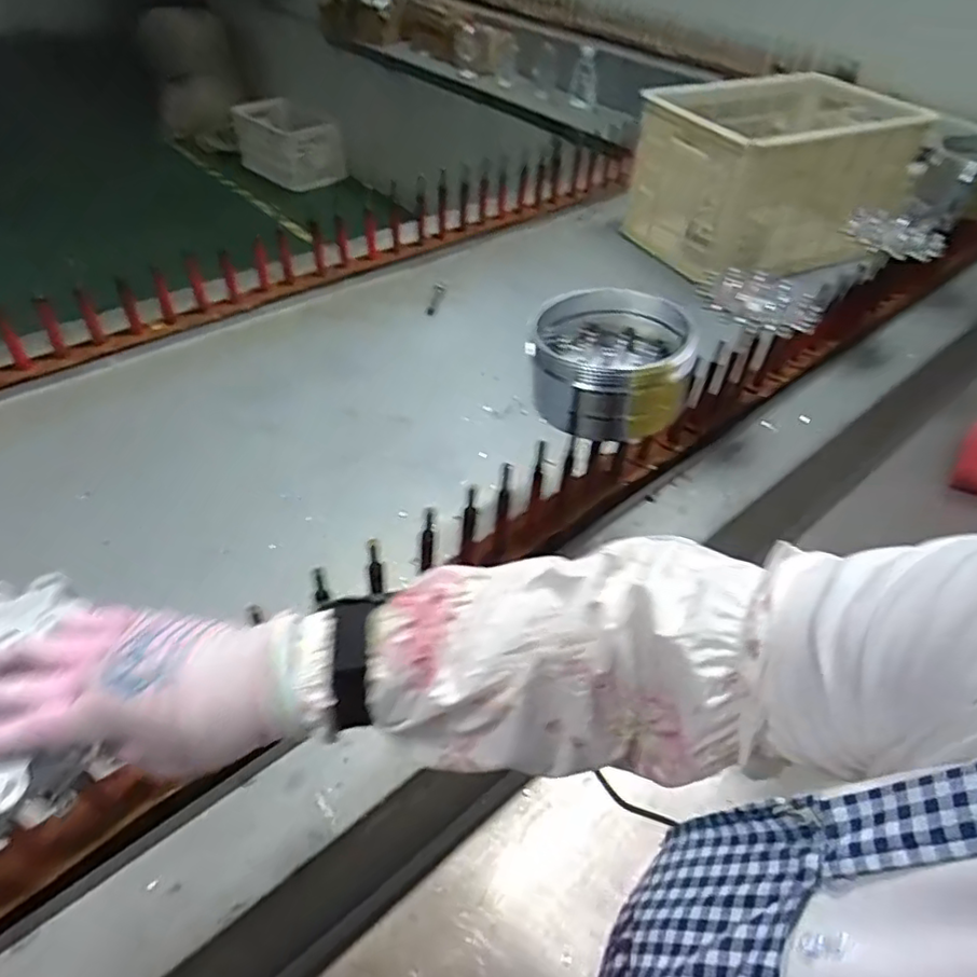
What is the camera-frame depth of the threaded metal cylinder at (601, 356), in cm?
68.7
